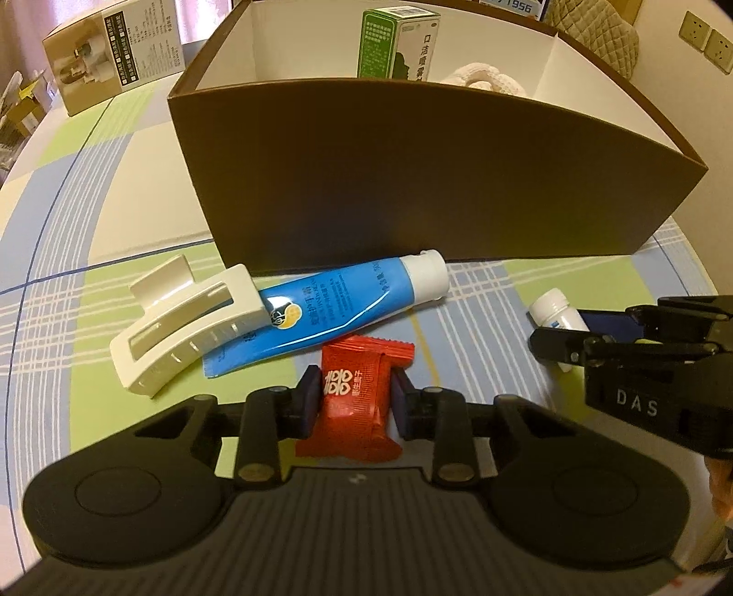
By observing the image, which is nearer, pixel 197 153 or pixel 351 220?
pixel 197 153

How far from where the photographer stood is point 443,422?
0.082m

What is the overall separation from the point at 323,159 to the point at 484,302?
0.131 meters

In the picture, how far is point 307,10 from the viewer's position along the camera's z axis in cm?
24.1

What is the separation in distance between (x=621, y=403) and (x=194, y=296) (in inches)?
7.79

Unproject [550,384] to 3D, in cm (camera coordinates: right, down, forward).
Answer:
(11.5, 5.5, 17.6)

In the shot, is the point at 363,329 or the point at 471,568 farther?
the point at 363,329

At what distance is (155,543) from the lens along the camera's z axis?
0.118ft

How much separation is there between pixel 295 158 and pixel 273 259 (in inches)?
2.78

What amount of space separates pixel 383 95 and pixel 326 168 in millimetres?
40

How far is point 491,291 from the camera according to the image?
0.206m

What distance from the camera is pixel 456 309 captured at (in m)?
0.198

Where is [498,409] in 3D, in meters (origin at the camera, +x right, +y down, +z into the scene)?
(0.041, 0.034, 0.090)

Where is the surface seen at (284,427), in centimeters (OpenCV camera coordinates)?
(-2.3, 4.2, 10.0)

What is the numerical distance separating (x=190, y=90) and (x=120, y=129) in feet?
0.873

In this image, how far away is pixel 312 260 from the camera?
0.192 m

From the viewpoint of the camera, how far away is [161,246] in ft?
0.672

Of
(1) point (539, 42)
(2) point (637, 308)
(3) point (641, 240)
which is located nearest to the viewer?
(2) point (637, 308)

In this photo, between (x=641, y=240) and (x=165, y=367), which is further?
(x=641, y=240)

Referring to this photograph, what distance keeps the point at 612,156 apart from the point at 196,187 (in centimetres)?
21.0

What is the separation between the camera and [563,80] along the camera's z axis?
0.923 ft

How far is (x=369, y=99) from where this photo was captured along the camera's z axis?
0.359 ft

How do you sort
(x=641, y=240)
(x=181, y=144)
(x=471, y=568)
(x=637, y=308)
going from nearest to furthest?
(x=471, y=568) < (x=181, y=144) < (x=637, y=308) < (x=641, y=240)
